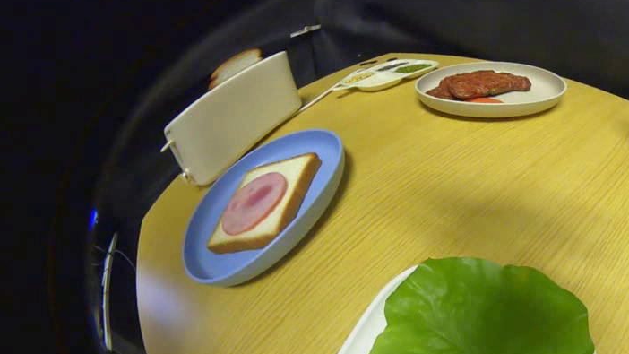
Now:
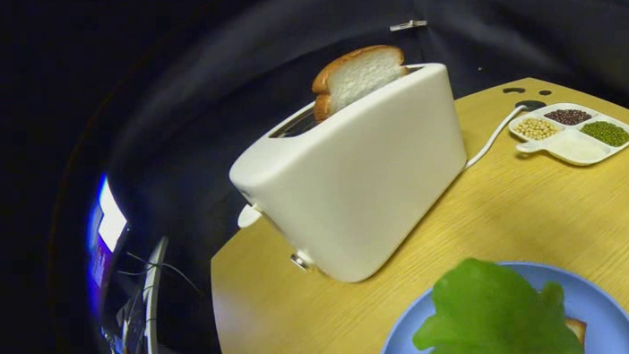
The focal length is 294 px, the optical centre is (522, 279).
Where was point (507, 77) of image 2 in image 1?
[373, 56]
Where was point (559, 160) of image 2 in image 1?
[365, 92]
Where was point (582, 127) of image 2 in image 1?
[396, 69]
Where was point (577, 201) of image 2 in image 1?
[361, 108]
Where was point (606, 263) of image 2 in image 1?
[360, 133]
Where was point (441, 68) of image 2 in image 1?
[283, 54]
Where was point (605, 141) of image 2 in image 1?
[404, 73]
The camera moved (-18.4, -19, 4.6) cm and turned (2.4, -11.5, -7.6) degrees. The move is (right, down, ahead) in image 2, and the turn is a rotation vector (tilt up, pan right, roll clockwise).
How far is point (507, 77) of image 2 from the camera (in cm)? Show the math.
Match in image 1: (373, 56)
Lens distortion: too large to triangulate
Depth by eye ≈ 61.6 cm
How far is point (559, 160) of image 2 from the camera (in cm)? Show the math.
Match in image 1: (365, 92)
Lens distortion: too large to triangulate
Depth by eye ≈ 34.1 cm
